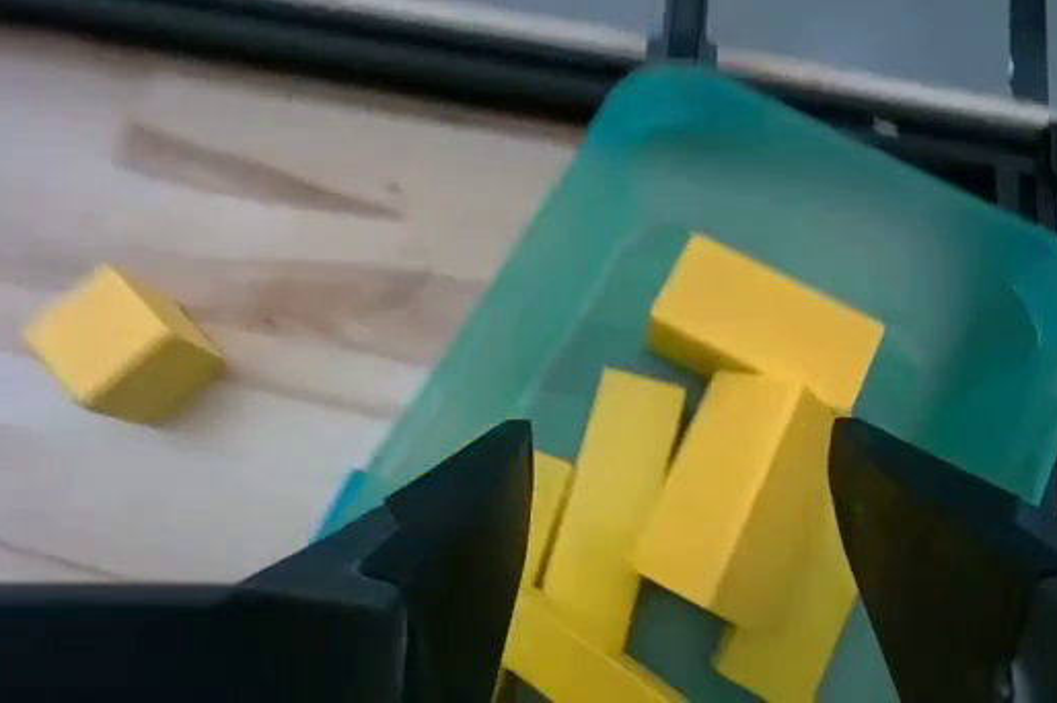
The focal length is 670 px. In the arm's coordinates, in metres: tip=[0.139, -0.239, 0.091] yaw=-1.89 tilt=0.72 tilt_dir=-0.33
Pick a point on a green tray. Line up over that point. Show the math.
Green tray: at (967, 282)
Spot straight below the gripper: (653, 501)
Offset right in the picture ≈ 0.090 m
Offset up in the picture ≈ 0.061 m
Picture right, in the arm's axes = (cos(yaw), sin(yaw)) = (cos(-1.89), sin(-1.89)) = (-0.314, -0.949)
Picture up, in the arm's axes = (-sin(yaw), cos(yaw)) = (0.949, -0.314)
Move = offset right × picture right + offset up × picture up = 0.090 × (-0.314, -0.949) + 0.061 × (0.949, -0.314) = (0.030, -0.105) m
Goal = tip + move = (0.139, -0.239) + (0.030, -0.105) = (0.169, -0.344) m
Distance to move = √(0.030² + (-0.105)²) = 0.109 m
Already lined up (within 0.02 m)? 0.109 ≥ 0.02, so no
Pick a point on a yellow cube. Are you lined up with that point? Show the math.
Yellow cube: at (126, 352)
Spot straight below the gripper: (653, 501)
Offset right in the picture ≈ -0.143 m
Offset up in the picture ≈ 0.039 m
Picture right, in the arm's axes = (cos(yaw), sin(yaw)) = (cos(-1.89), sin(-1.89)) = (-0.314, -0.949)
Picture up, in the arm's axes = (-sin(yaw), cos(yaw)) = (0.949, -0.314)
Move = offset right × picture right + offset up × picture up = -0.143 × (-0.314, -0.949) + 0.039 × (0.949, -0.314) = (0.082, 0.123) m
Goal = tip + move = (0.139, -0.239) + (0.082, 0.123) = (0.221, -0.116) m
Distance to move = √(0.082² + 0.123²) = 0.148 m
Lined up (within 0.02 m)? 0.148 ≥ 0.02, so no
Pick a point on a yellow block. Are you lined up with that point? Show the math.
Yellow block: at (739, 319)
Spot straight below the gripper: (653, 501)
Offset right in the picture ≈ 0.024 m
Offset up in the picture ≈ 0.049 m
Picture right, in the arm's axes = (cos(yaw), sin(yaw)) = (cos(-1.89), sin(-1.89)) = (-0.314, -0.949)
Picture up, in the arm's axes = (-sin(yaw), cos(yaw)) = (0.949, -0.314)
Move = offset right × picture right + offset up × picture up = 0.024 × (-0.314, -0.949) + 0.049 × (0.949, -0.314) = (0.039, -0.038) m
Goal = tip + move = (0.139, -0.239) + (0.039, -0.038) = (0.178, -0.277) m
Distance to move = √(0.039² + (-0.038)²) = 0.054 m
Lined up (within 0.02 m)? 0.054 ≥ 0.02, so no
